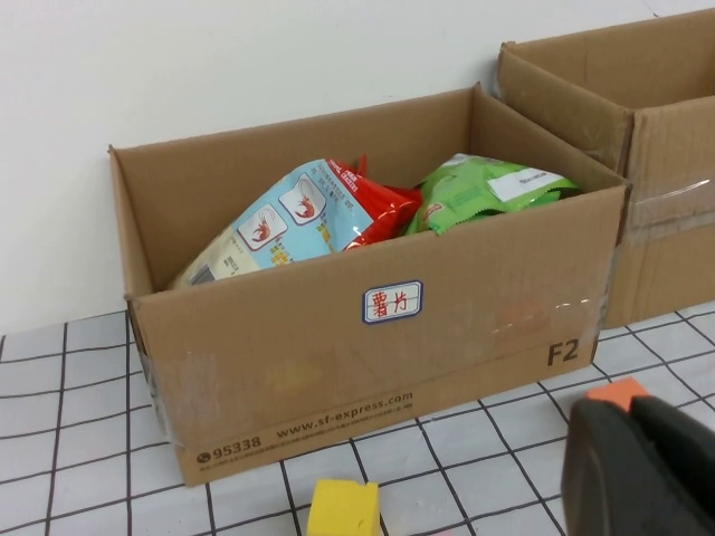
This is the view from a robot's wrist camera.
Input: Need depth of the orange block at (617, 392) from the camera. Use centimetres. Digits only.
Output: 44.4
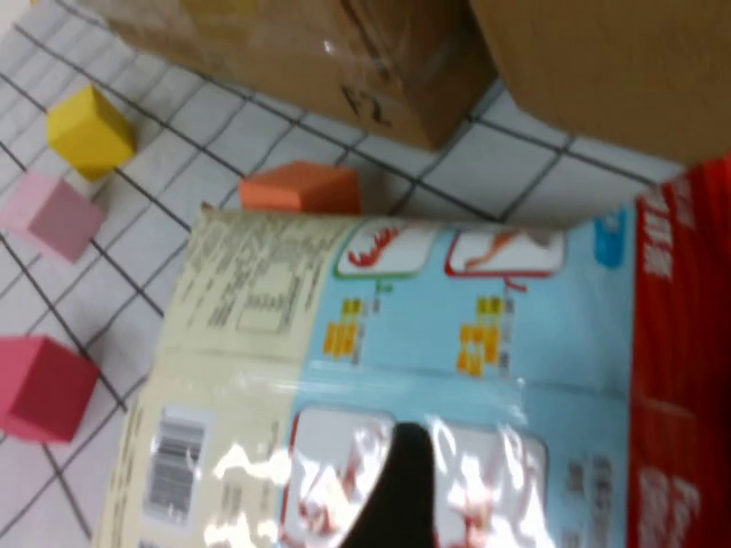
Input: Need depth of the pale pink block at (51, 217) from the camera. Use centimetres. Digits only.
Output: 35.6
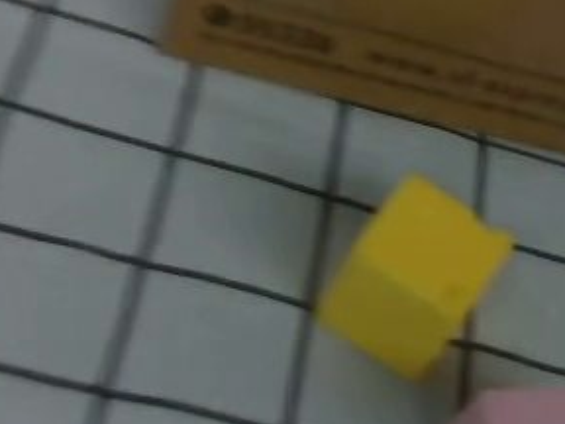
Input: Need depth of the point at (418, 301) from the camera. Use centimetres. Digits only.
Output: 31.0
